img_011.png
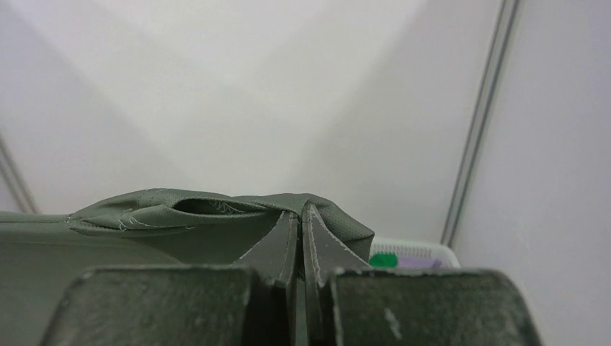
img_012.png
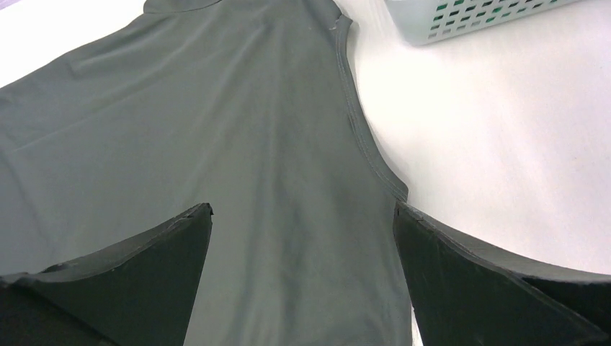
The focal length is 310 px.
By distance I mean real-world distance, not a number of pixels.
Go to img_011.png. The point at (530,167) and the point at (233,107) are 61.8 cm apart.
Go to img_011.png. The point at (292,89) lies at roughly 71.2 cm from the camera.
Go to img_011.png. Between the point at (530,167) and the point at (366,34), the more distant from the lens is the point at (366,34).
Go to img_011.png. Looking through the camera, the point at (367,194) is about 82.1 cm away.
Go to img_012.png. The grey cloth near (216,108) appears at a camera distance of 31.0 cm.
